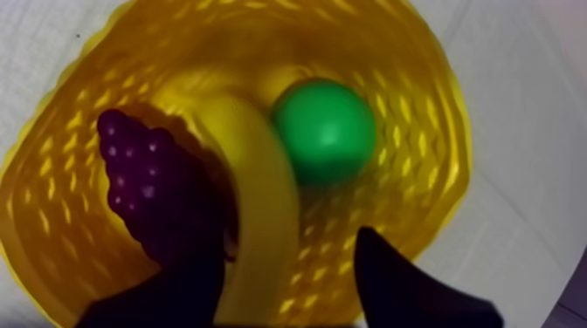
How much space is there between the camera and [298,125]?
18.6 centimetres

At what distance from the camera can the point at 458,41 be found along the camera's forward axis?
25.2 cm

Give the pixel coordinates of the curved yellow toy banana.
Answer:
(254, 201)

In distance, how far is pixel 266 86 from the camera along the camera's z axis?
0.690ft

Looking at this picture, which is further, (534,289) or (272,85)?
(534,289)

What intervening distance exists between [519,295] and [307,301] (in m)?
0.331

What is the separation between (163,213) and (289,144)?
0.078 meters

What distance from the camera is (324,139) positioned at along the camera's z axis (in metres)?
0.183

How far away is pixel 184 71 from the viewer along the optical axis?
0.184 m

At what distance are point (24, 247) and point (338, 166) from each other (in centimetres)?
17.4

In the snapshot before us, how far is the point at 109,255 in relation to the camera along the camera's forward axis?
16.6 centimetres

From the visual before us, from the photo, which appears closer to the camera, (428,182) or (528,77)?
(428,182)

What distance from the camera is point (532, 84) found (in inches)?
11.26

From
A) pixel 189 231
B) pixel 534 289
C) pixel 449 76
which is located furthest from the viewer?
pixel 534 289

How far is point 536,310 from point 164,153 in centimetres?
51.7

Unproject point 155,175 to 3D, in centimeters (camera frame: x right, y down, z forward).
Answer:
(-7.4, 0.5, 16.1)

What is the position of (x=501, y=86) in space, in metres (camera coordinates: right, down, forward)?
(0.187, -0.074, 0.275)

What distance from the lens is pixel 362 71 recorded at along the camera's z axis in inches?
7.78
